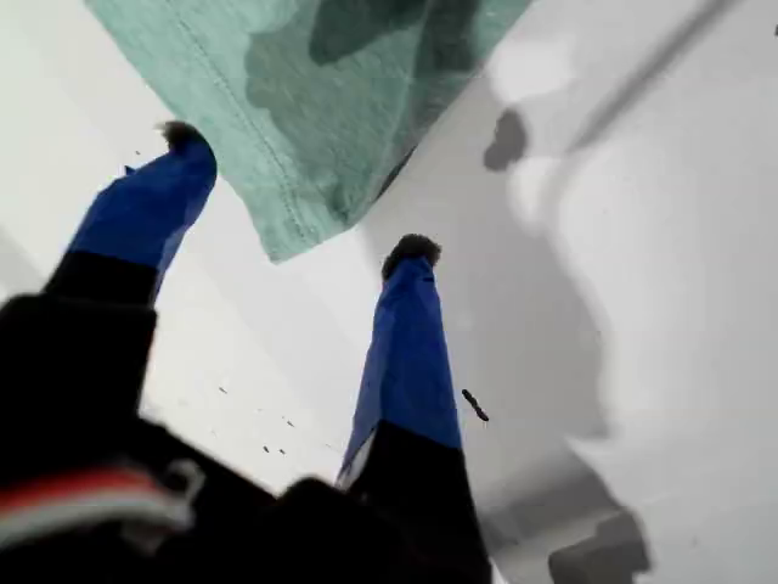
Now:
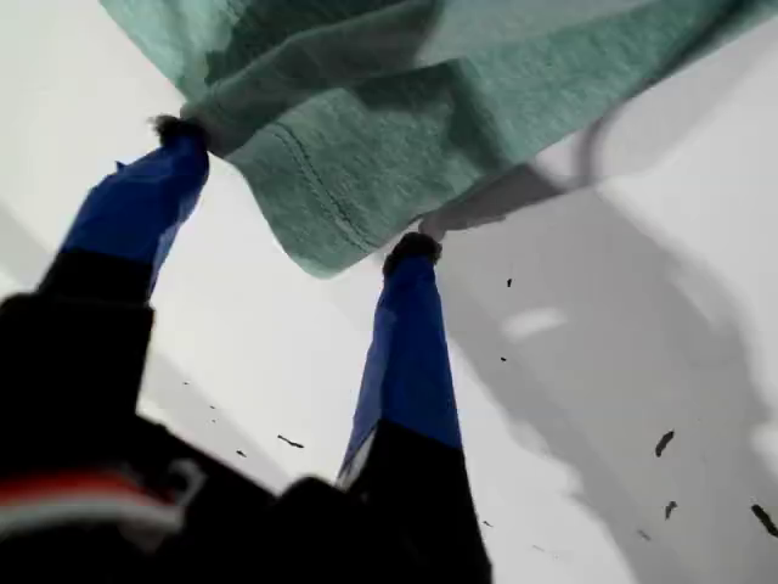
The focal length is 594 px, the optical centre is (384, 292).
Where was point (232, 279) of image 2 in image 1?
[89, 179]
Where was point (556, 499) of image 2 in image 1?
[354, 392]
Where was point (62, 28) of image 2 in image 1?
out of view
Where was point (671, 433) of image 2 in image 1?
hidden
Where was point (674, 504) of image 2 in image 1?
hidden
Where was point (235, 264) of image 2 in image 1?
[91, 165]
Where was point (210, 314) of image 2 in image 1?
[73, 215]
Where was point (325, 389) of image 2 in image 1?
[170, 291]
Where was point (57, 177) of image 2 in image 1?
out of view
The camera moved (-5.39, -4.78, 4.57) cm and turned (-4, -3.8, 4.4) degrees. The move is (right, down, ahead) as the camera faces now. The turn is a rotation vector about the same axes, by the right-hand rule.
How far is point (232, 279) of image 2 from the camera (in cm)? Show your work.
In image 1: (89, 179)
Lens distortion: small
Without the rotation = (89, 179) rotated by (4, 3.8, -4.4) degrees = (124, 161)
Parallax in y = 161 − 279 = -118 px
Pixels from centre = 161 − 292 = -131 px
Depth = (focal length × move down − pixels from centre × move ahead) / parallax = (594 × (-4.78) − (-131) × 4.57) / (-118) = (-2839.32 − (-598.67)) / (-118) = -2240.65 / (-118) = 19.0 cm
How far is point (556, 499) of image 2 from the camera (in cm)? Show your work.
In image 1: (354, 392)
Lens distortion: small
Without the rotation = (354, 392) rotated by (4, 3.8, -4.4) degrees = (400, 350)
Parallax in x = 400 − 556 = -156 px
Pixels from centre = 400 − 384 = 16 px
Depth = (focal length × move right − pixels from centre × move ahead) / parallax = (594 × (-5.39) − 16 × 4.57) / (-156) = (-3201.66 − 73.12) / (-156) = -3274.78 / (-156) = 21.0 cm
